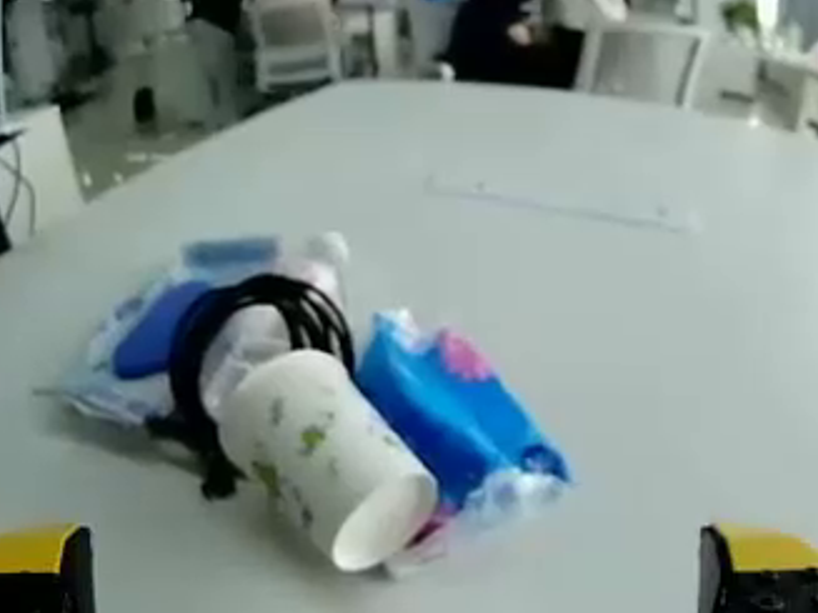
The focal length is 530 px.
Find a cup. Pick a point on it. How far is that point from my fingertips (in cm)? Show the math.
Where the fingertips would meet: at (435, 519), depth ≈ 12.8 cm
Cup: at (298, 426), depth ≈ 20.3 cm
Forward = object depth - fingertip depth = 20.3 - 12.8 = 7.5 cm
Right of the fingertips ≈ -4.8 cm
Down from the fingertips ≈ -0.7 cm
Total distance = √(forward² + right² + down²) = √(7.5² + (-4.8)² + (-0.7)²) = 8.9 cm
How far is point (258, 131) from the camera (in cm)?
84.4
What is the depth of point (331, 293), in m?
0.336
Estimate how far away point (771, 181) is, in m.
0.568
